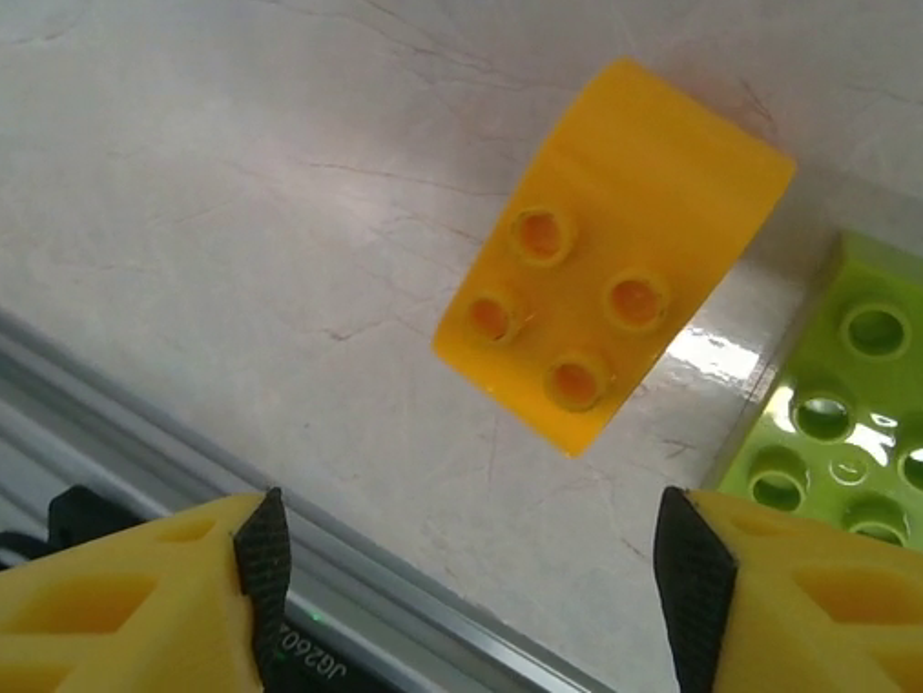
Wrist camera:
> Using column numbers that increase to the right, is the column of the yellow brick located at 613,258 the bigger number compared with the green brick located at 887,402?
no
> After img = np.flipud(img), which side of the yellow brick located at 613,258 is the green brick located at 887,402 on, left or right?
right
